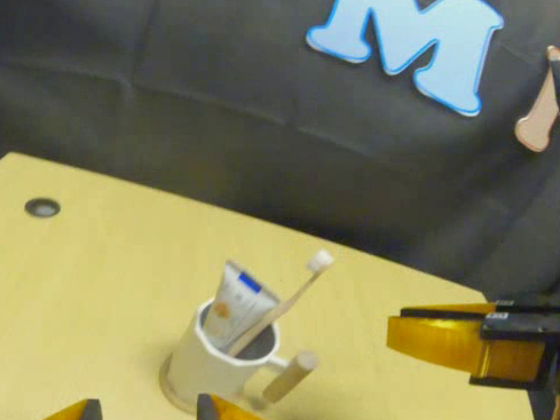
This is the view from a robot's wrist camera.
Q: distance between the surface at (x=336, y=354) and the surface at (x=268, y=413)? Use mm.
170mm
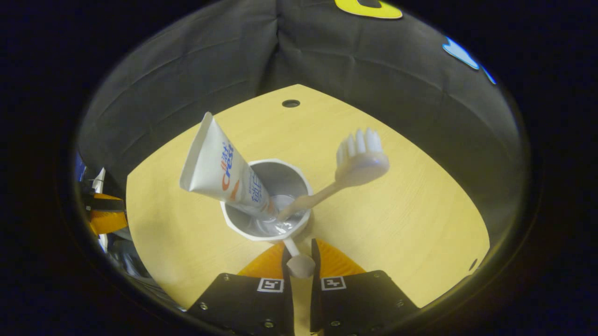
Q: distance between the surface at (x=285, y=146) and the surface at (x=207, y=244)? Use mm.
314mm
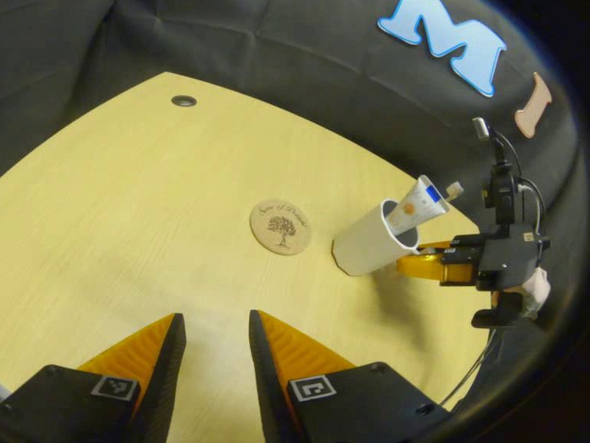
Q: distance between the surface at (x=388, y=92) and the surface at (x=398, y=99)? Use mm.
35mm
